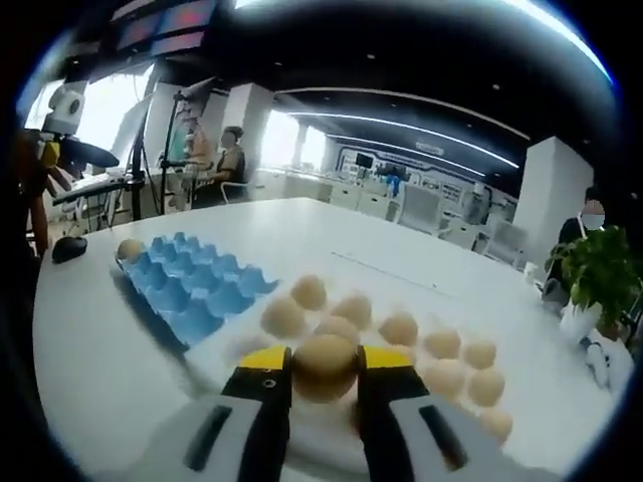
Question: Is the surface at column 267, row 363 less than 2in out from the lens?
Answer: Nope

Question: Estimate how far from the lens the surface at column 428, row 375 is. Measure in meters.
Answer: 0.14m

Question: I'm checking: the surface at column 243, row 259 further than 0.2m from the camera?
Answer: Yep

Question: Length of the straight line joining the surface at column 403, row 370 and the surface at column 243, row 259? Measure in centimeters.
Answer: 32cm

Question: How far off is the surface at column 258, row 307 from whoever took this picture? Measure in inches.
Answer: 8in

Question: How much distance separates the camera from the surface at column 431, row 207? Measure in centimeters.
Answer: 171cm

